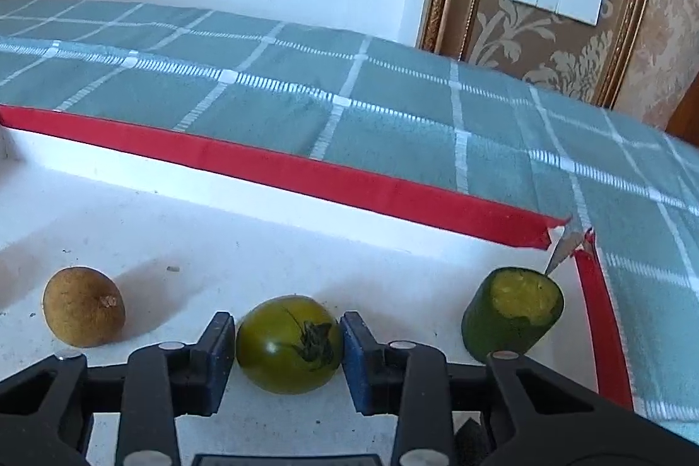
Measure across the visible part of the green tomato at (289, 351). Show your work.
True size: about 2.9 cm
Opposite edges: (289, 295), (289, 394)
Size in the image = 394 - 295 = 99 px
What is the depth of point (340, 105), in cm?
33.7
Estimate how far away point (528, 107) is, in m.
0.39
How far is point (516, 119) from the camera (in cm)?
36.5
